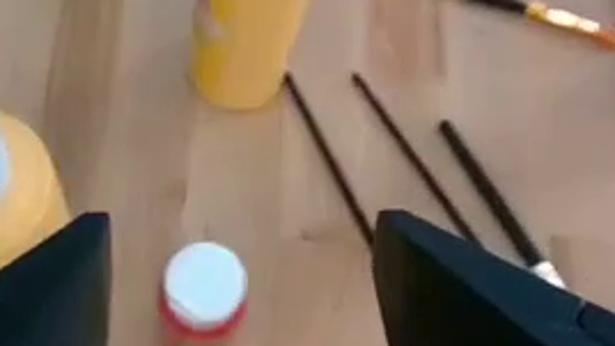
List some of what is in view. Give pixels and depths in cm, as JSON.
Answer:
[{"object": "white cap", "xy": [203, 299], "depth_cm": 24.9}]

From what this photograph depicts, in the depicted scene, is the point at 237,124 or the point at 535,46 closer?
the point at 237,124

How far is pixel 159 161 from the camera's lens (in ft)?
1.207

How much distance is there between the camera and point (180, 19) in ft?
1.309

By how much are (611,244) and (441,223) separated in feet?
0.273

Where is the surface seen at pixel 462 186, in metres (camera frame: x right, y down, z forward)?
(0.075, 0.006, 0.390)

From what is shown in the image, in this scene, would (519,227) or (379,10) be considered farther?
(379,10)

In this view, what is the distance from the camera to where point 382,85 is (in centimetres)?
40.4

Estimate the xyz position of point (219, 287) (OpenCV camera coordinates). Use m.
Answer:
(-0.030, 0.038, 0.252)

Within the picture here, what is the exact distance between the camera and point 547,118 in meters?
0.413

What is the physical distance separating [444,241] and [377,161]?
0.291 metres

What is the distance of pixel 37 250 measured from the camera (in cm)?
8.7

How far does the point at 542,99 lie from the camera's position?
0.417 meters

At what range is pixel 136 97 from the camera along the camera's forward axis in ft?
1.241

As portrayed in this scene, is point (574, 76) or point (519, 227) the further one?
point (574, 76)

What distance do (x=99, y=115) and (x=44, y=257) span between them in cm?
29.9

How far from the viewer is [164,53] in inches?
15.34

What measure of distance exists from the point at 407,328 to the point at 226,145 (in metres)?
0.285
